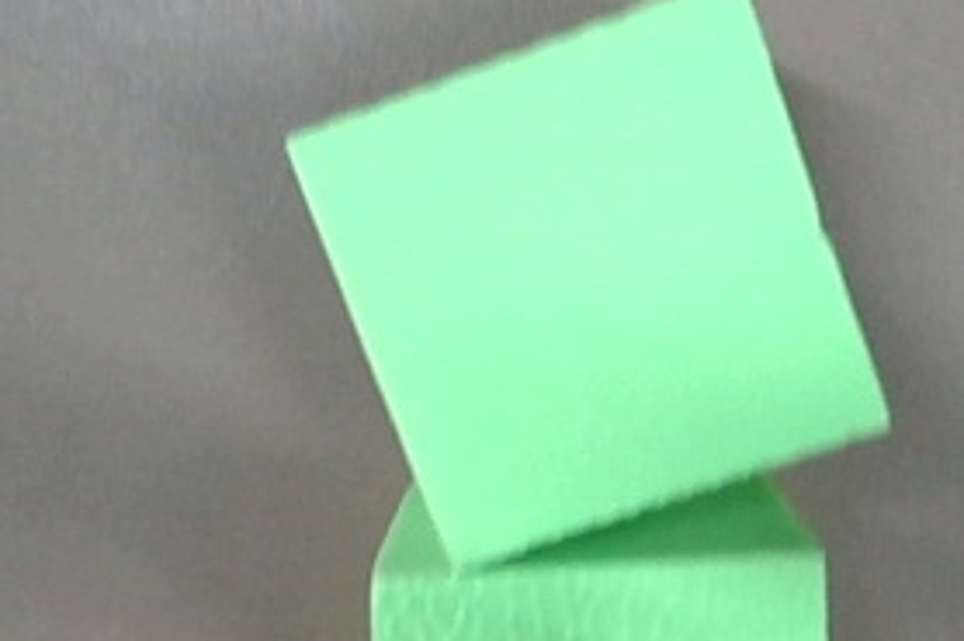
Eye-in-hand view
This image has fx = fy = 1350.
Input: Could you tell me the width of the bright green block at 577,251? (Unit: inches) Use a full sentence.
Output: Side to side, the width of the bright green block at 577,251 is about 2.3 in.
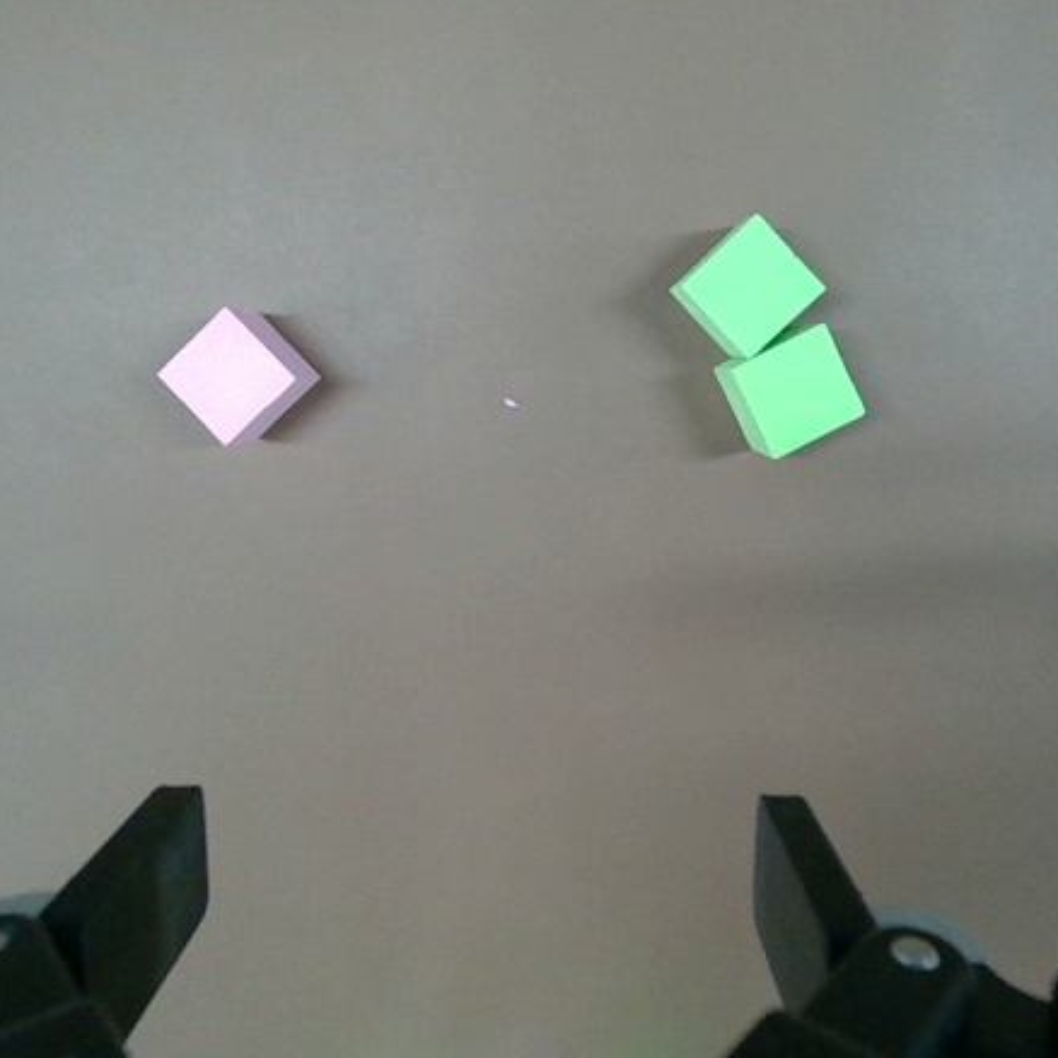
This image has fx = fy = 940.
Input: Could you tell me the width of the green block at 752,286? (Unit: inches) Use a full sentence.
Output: Side to side, the width of the green block at 752,286 is about 2.6 in.
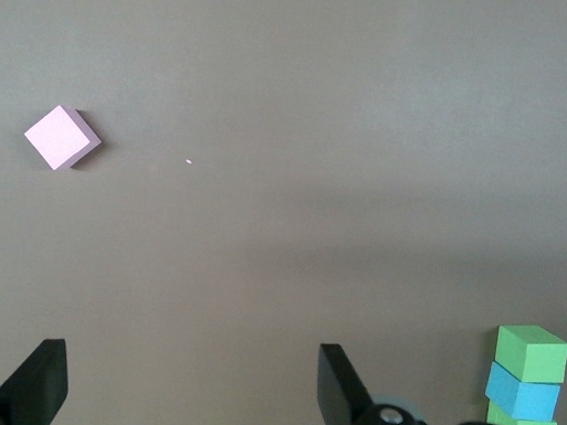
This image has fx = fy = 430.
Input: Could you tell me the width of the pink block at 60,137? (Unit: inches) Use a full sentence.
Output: Side to side, the width of the pink block at 60,137 is about 2.7 in.
